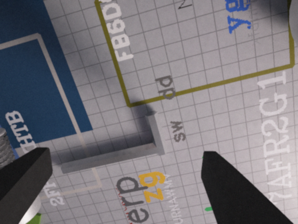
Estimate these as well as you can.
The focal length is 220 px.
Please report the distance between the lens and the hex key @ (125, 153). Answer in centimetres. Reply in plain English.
Judging by eye, the hex key @ (125, 153) is 14.1 cm from the camera.

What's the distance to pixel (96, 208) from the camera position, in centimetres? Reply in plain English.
The camera sees pixel (96, 208) at a depth of 16.6 cm.

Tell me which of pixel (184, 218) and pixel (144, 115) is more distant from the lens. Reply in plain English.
Of pixel (184, 218) and pixel (144, 115), the more remote from the camera is pixel (184, 218).

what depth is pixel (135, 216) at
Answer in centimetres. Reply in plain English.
The depth of pixel (135, 216) is 16.8 cm.

